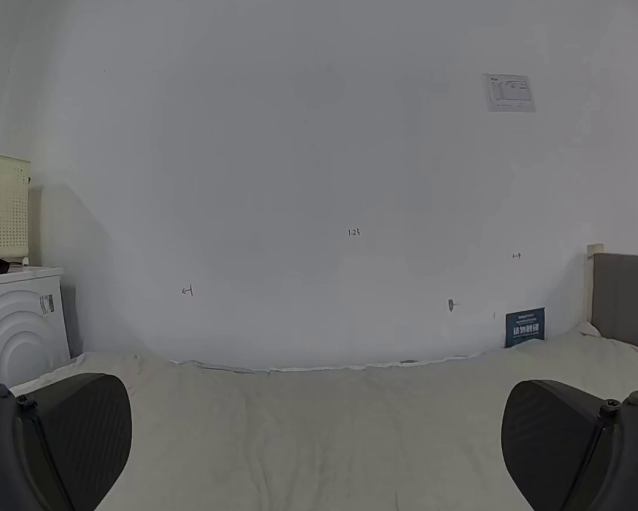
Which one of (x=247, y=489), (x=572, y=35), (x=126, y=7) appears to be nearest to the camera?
(x=247, y=489)

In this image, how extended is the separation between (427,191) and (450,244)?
208 mm

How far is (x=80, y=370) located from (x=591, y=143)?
85.31 inches

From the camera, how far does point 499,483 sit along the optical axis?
438 millimetres

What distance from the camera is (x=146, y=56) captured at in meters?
1.175

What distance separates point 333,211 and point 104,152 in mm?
1044

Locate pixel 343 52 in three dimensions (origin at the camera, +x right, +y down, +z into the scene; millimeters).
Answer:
(95, -775, 1111)

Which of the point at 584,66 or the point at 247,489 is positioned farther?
the point at 584,66

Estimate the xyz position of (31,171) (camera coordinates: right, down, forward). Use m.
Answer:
(-1.518, -0.384, 1.279)

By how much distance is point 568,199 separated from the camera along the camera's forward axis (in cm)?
107.8

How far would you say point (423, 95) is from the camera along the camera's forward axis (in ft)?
3.614

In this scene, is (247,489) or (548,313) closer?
(247,489)

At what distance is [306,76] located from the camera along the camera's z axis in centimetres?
112.8

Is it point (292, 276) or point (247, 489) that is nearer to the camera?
point (247, 489)

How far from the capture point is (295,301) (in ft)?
3.883

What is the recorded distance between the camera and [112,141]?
121.7 cm

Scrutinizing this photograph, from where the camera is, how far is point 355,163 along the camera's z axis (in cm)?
113.9

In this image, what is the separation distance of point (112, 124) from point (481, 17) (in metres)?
1.692

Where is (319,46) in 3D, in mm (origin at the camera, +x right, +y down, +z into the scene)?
(2, -806, 1115)

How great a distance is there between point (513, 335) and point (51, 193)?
2.144 metres

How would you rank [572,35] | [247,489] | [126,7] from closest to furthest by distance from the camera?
1. [247,489]
2. [572,35]
3. [126,7]

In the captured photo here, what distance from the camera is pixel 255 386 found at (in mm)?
960

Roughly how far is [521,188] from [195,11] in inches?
61.93
